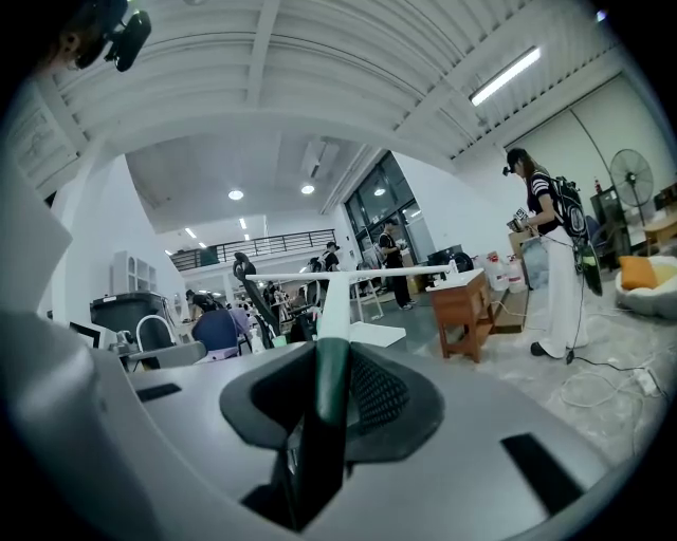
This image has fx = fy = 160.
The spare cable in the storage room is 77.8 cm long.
the point seen at (x=327, y=394) further than 0.12 ft from cam
Answer: yep
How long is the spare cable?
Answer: The spare cable is 77.8 cm long.
Tell which is farther away: the spot at (x=204, y=165) or the spot at (x=330, y=310).
Answer: the spot at (x=204, y=165)
Of the spot at (x=342, y=324) and the spot at (x=234, y=242), which is a longer way from the camera?
Answer: the spot at (x=234, y=242)
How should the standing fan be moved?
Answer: Switch it off first, then hold it by its stand and keep fingers away from the blades.
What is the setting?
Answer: It is a large indoor workspace with white walls, a high ceiling and several people in it.
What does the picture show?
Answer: A wide fisheye view of a bright indoor workspace, with a dark gripper-like part in front and people standing or sitting among desks and equipment.
